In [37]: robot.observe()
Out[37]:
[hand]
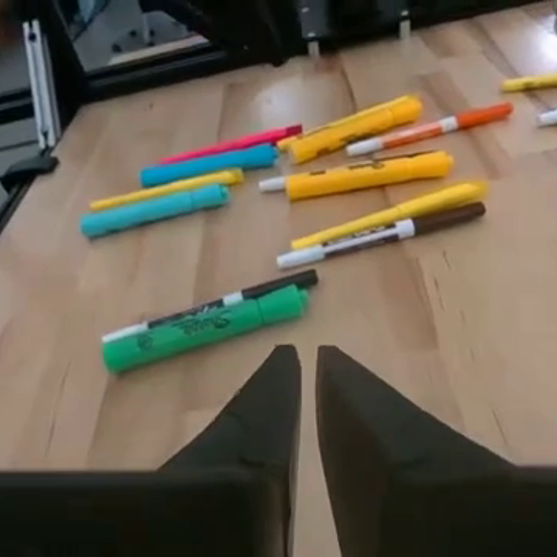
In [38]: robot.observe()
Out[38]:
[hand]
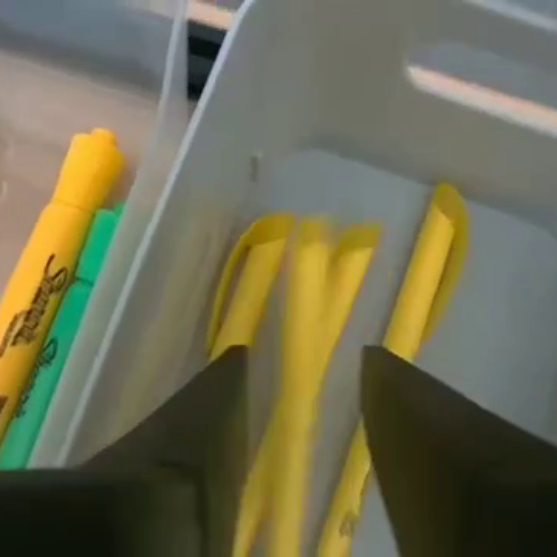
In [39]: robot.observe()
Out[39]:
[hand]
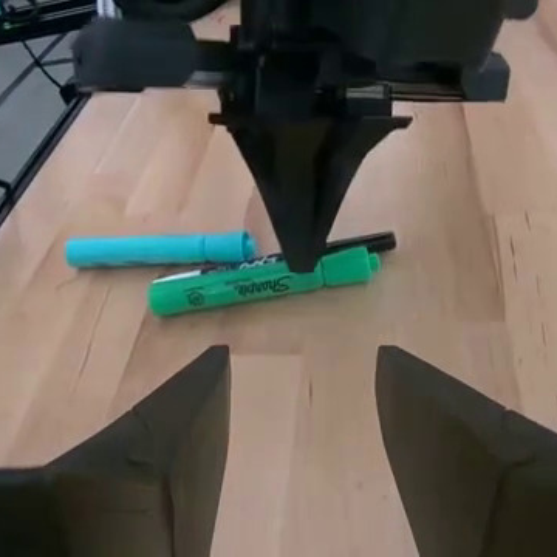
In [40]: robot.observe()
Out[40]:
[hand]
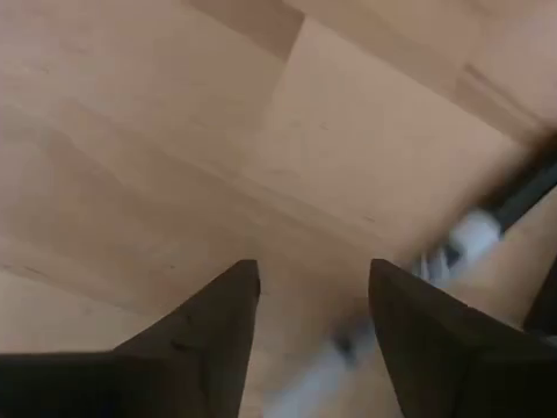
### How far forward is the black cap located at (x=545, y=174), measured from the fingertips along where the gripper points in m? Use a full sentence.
Counting only the direction the gripper points, the black cap located at (x=545, y=174) is ahead of the jaw tips by 0.013 m.

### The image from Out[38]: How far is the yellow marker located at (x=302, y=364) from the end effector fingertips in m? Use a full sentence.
From the fingertips, the distance to the yellow marker located at (x=302, y=364) comes to 0.053 m.

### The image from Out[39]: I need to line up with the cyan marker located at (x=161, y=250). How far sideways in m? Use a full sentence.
To line the gripper up with the cyan marker located at (x=161, y=250), it needs to move 0.069 m to the left.

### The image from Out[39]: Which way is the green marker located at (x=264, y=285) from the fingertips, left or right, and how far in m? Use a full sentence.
The horizontal offset in the image from the tool tip to the green marker located at (x=264, y=285) is 0.009 m to the left.

